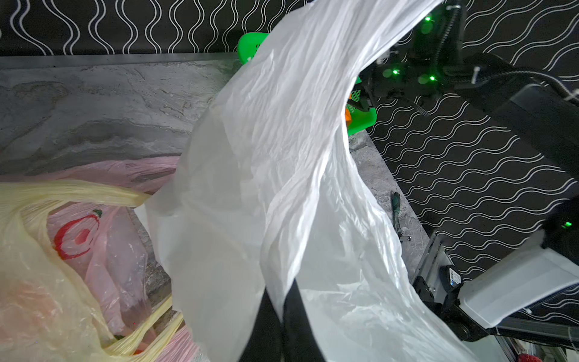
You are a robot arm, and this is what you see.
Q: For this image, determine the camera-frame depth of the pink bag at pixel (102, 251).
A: The estimated depth of the pink bag at pixel (102, 251) from the camera is 10.5 in.
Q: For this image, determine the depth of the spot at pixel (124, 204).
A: The estimated depth of the spot at pixel (124, 204) from the camera is 10.5 in.
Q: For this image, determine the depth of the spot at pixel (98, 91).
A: The estimated depth of the spot at pixel (98, 91) from the camera is 13.0 in.
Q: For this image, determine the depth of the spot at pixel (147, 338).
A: The estimated depth of the spot at pixel (147, 338) from the camera is 10.1 in.
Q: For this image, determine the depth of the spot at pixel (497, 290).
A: The estimated depth of the spot at pixel (497, 290) from the camera is 13.9 in.
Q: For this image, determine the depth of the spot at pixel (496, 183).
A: The estimated depth of the spot at pixel (496, 183) from the camera is 21.9 in.
